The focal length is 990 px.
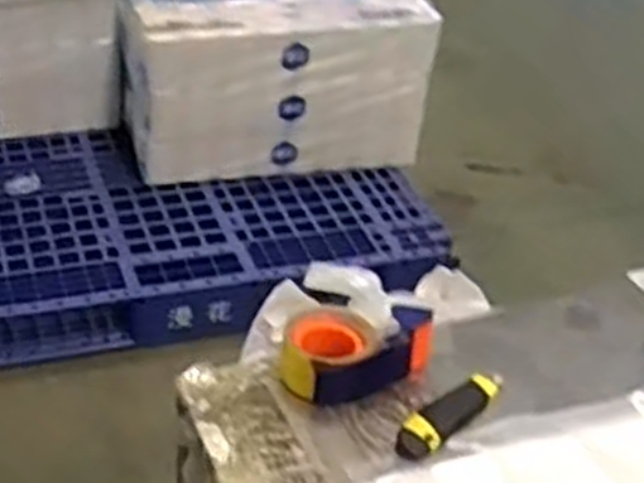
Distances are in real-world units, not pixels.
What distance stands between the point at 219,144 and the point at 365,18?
1.557ft

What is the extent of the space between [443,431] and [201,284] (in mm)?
1376

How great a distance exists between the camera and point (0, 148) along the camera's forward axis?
269.6cm

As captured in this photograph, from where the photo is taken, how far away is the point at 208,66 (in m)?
2.453

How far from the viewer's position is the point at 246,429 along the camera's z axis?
94.9 centimetres

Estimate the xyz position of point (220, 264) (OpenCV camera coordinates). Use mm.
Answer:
(-243, 55, 2355)

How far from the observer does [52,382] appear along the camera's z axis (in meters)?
2.173

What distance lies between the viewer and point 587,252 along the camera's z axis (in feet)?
9.211

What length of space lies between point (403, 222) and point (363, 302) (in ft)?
4.270

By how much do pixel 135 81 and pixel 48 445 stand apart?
111.4cm

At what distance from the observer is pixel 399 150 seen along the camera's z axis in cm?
275.0

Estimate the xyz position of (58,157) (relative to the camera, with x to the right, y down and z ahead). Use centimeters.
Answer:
(-71.9, -23.1, 268.6)

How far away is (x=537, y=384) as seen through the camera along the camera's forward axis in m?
1.035

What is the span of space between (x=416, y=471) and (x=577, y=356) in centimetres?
26.4

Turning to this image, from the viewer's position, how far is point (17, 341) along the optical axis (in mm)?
2181

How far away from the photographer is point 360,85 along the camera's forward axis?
263.1cm

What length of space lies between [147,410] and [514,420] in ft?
4.086

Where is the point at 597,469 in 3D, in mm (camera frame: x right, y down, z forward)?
(253, 211, 920)
